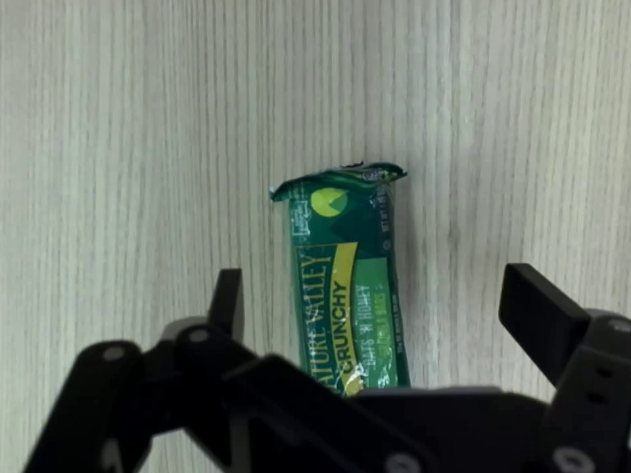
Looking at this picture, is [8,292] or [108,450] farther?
[8,292]

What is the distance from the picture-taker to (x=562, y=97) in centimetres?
20.3

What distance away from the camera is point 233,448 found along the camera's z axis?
0.099m

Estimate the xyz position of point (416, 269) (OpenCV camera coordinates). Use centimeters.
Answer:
(4.3, 1.4, 20.9)

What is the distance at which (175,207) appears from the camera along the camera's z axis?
21.1 centimetres

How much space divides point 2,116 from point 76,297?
0.090 m

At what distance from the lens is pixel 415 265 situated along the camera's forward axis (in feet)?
0.686

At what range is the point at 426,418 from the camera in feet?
0.299

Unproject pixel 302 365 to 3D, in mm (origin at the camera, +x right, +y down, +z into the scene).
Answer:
(-5, 51, 192)

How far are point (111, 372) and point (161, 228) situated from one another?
4.74 inches

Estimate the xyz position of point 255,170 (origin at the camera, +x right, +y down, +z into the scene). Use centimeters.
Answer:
(-2.6, -2.9, 20.9)

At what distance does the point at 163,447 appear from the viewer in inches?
8.58

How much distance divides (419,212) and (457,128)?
3.8 cm

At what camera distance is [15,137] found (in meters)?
0.212

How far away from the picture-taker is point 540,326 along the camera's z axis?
0.461ft

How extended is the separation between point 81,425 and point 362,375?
0.120 m

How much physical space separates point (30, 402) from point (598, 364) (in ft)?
0.757

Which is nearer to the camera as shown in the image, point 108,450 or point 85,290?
point 108,450

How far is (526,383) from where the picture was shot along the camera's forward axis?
210mm

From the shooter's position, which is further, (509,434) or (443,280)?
(443,280)
